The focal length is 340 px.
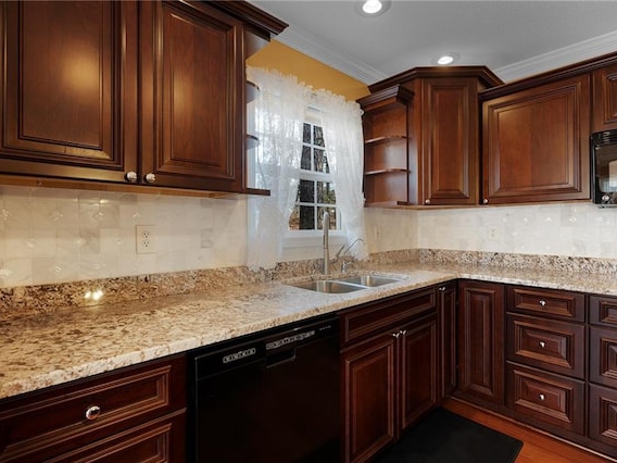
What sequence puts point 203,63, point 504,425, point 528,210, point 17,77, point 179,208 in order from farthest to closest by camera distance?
point 528,210 > point 504,425 > point 179,208 > point 203,63 > point 17,77

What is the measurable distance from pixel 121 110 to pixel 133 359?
34.1 inches

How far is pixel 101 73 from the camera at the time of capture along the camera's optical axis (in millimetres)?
1190

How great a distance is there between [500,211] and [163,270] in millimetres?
2594

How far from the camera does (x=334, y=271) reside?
8.04 ft

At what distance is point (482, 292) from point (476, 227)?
2.72ft

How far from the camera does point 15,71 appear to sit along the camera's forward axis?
103 centimetres

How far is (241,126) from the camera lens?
5.18ft

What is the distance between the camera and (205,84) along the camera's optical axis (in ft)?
4.80

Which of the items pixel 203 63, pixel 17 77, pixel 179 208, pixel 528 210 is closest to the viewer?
pixel 17 77

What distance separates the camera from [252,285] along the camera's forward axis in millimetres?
1939

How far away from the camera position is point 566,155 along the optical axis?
2185 millimetres

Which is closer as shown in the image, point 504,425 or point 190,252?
point 190,252

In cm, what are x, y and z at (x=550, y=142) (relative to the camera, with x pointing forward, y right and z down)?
(225, 165, -60)

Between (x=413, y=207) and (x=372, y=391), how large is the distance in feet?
4.98

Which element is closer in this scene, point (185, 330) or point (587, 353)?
point (185, 330)

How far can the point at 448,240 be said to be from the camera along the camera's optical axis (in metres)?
3.09

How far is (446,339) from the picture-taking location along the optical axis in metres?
2.31

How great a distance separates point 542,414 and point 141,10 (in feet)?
9.67

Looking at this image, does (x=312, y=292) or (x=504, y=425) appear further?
(x=504, y=425)

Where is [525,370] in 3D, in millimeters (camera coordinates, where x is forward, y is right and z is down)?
(2106, 1378, 880)

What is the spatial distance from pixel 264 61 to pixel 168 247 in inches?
51.2

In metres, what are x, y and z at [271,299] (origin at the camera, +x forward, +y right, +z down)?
(1.58, -0.17, 0.32)
